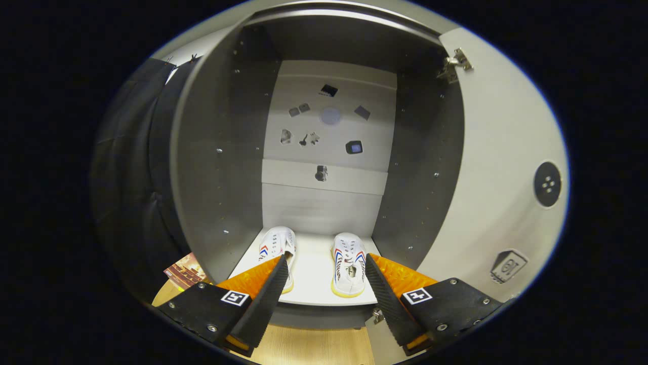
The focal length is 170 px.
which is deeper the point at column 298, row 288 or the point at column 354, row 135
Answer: The point at column 354, row 135
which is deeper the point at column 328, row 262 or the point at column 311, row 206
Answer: The point at column 311, row 206
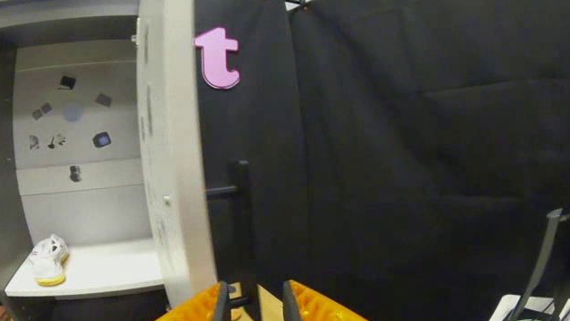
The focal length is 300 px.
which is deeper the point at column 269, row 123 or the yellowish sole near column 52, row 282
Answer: The point at column 269, row 123
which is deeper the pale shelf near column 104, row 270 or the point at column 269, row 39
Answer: The point at column 269, row 39
